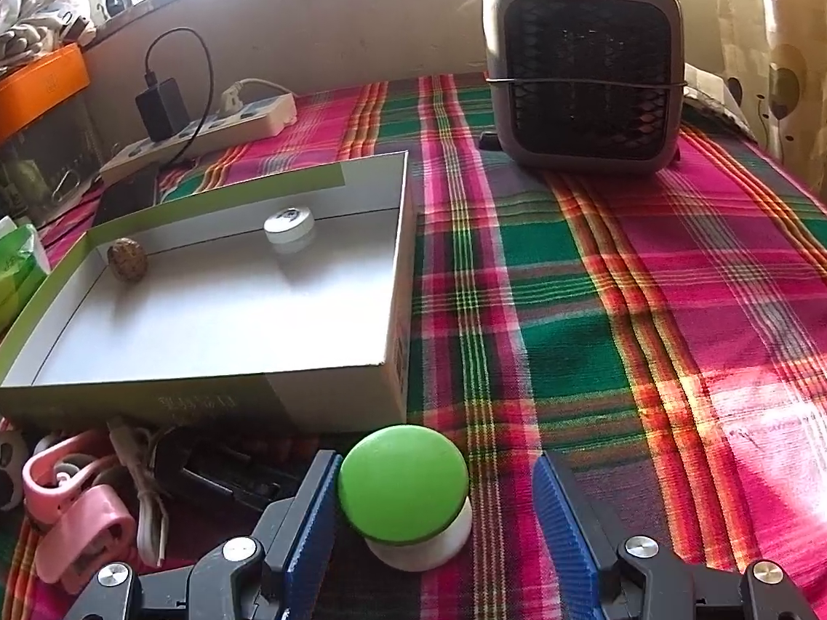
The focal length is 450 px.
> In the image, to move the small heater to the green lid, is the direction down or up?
down
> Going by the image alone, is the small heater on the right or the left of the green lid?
right
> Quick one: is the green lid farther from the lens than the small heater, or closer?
closer
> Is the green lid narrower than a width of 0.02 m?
no
